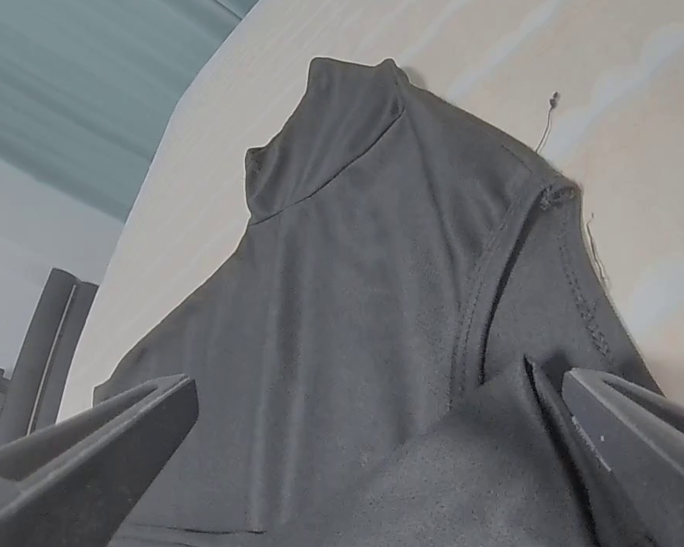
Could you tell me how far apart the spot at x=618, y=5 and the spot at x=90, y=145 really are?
As the crow flies, the spot at x=618, y=5 to the spot at x=90, y=145 is 246.1 centimeters.

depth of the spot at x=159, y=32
The camera depth at the spot at x=159, y=32 is 142.9 centimeters.

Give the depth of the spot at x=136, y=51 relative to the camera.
The camera is separated from the spot at x=136, y=51 by 150.3 centimeters.

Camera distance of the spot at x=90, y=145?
The camera sees the spot at x=90, y=145 at a depth of 197.7 centimeters.

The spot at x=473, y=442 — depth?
From the viewpoint of this photo, the spot at x=473, y=442 is 13.5 centimeters away.

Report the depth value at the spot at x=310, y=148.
The distance between the lens and the spot at x=310, y=148 is 30.9 centimeters.

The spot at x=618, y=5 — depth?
Along the camera's viewing axis, the spot at x=618, y=5 is 13.5 centimeters out.

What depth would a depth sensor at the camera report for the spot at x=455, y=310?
From the lens, the spot at x=455, y=310 is about 16.1 centimeters away.

